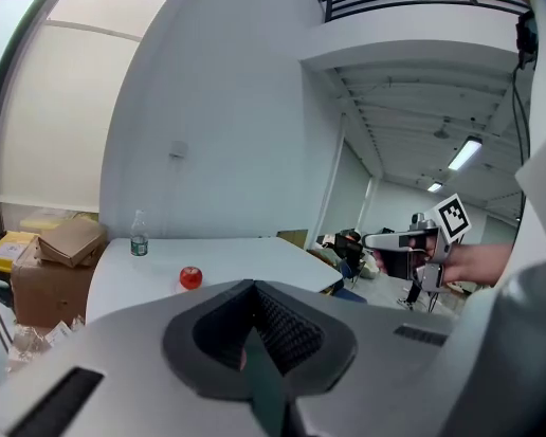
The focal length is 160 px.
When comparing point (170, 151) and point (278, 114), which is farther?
point (278, 114)

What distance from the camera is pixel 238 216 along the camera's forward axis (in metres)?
1.173

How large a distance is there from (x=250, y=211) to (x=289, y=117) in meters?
0.879

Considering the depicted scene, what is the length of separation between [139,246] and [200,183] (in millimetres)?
532

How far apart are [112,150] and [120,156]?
0.043 meters

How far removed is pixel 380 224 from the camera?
5173 mm

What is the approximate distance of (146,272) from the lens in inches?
18.67

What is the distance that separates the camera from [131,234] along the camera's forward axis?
434 millimetres

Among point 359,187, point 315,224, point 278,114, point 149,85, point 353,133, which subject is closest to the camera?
point 149,85

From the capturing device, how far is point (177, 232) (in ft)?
2.816

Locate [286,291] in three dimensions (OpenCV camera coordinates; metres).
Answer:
(0.009, 0.047, 0.100)

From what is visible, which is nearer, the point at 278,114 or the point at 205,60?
the point at 205,60

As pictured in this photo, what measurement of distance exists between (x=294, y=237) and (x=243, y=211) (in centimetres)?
90.9

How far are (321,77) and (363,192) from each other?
4.347 metres

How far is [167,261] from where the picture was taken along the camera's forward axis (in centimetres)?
58.5

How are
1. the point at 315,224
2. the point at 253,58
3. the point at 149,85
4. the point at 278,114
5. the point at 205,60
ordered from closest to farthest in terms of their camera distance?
the point at 149,85 < the point at 205,60 < the point at 253,58 < the point at 278,114 < the point at 315,224

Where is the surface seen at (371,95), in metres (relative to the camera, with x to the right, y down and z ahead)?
(1.404, -1.627, 1.673)

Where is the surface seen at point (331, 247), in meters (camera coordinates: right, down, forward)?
(1.080, 0.529, 2.887)

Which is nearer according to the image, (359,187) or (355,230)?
(359,187)

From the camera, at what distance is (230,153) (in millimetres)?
952

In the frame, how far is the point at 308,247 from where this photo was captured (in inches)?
92.01

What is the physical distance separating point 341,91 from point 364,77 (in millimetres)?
334

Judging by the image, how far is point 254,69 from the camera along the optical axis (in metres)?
0.839
